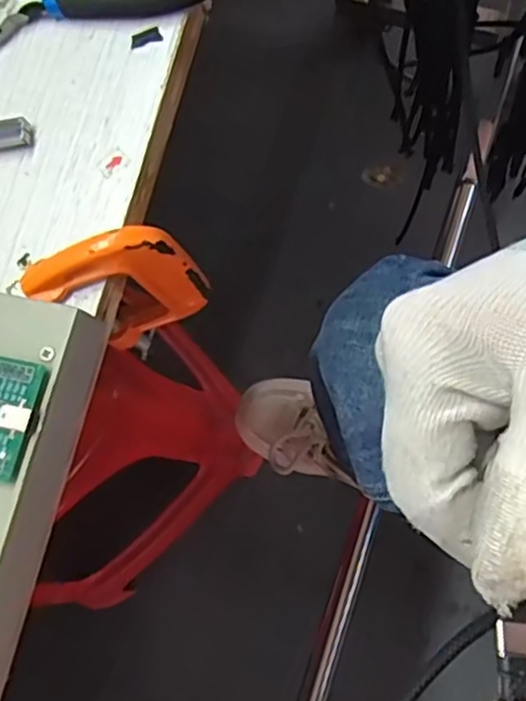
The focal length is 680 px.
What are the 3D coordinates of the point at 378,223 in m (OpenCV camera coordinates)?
(0.198, -0.216, 1.136)

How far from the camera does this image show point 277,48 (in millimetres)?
1054

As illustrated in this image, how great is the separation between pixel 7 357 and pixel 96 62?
14.0cm

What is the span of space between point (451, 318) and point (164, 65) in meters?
0.196

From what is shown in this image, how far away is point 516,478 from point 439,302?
0.149 feet

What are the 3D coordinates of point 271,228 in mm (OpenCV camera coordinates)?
(15, -196, 1088)

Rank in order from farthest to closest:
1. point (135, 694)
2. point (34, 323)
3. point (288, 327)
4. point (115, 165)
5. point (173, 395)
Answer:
1. point (288, 327)
2. point (135, 694)
3. point (173, 395)
4. point (115, 165)
5. point (34, 323)

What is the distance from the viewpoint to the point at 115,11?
0.984 ft

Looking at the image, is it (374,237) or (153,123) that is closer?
(153,123)

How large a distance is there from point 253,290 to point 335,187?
0.770 feet

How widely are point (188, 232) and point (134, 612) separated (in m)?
0.552

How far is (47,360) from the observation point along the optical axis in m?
0.245

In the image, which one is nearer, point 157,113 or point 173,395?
point 157,113

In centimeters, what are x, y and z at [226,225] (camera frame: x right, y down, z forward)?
(-5.5, -19.6, 106.9)

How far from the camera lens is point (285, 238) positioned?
3.570 feet

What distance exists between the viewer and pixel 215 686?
0.991 meters

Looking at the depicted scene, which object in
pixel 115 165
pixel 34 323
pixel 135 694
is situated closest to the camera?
pixel 34 323

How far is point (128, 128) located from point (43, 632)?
34.05 inches

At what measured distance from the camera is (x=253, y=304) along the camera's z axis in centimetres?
108.4

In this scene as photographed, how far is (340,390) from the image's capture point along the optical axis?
38.2 cm

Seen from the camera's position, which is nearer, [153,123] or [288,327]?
[153,123]

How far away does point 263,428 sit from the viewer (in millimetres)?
762

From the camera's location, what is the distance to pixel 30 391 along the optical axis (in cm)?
24.1
